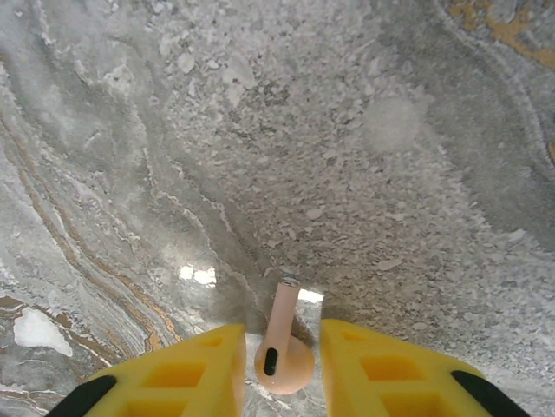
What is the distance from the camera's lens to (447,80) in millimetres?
70

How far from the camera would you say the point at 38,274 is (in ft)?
0.343

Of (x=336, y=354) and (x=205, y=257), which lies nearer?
(x=336, y=354)

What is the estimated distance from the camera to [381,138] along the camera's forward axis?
76mm

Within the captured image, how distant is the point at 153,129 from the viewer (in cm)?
8.3

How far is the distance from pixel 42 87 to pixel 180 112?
1.43 inches

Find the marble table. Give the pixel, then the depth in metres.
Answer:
(364, 174), 0.079 metres

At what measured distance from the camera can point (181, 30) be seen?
7.4 centimetres

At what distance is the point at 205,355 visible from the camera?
0.072m

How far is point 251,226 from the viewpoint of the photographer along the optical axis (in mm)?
88

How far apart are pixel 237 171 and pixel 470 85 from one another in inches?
2.13

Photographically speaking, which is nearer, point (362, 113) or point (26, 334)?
point (362, 113)

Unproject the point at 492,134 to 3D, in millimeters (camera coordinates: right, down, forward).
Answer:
(46, -16, 72)

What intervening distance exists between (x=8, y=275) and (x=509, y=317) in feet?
0.481

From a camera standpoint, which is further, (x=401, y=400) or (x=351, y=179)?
(x=351, y=179)

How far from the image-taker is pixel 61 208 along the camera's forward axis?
0.095m

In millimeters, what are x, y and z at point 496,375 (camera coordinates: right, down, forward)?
(60, 46, 92)

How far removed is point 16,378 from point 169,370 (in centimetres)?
9.4
